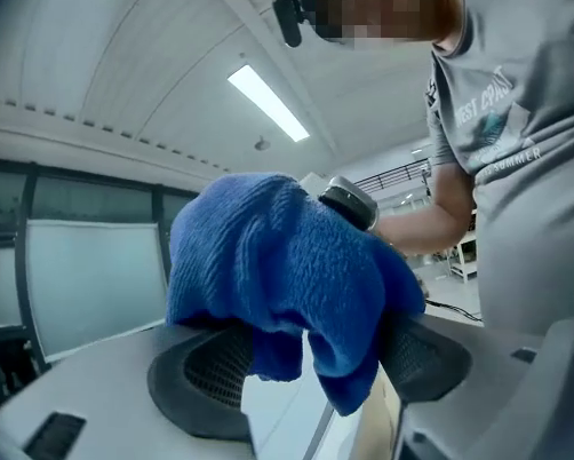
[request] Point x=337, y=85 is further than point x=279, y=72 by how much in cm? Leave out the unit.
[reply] 23
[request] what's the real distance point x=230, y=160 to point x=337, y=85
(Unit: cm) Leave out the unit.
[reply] 203
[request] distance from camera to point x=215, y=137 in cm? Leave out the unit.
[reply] 221
